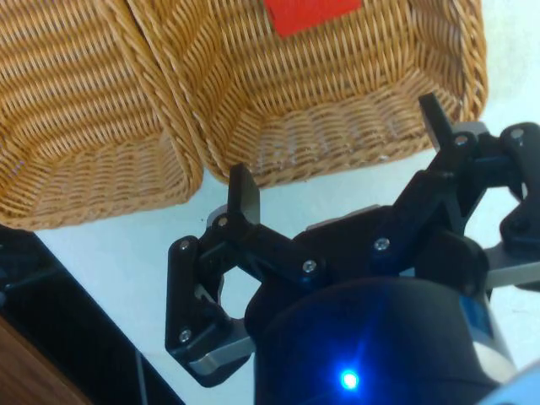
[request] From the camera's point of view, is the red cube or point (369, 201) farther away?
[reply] point (369, 201)
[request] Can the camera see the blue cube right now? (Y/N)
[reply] N
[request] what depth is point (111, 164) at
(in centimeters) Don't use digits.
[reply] forty-three centimetres
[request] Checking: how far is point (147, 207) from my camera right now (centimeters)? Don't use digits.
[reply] forty centimetres
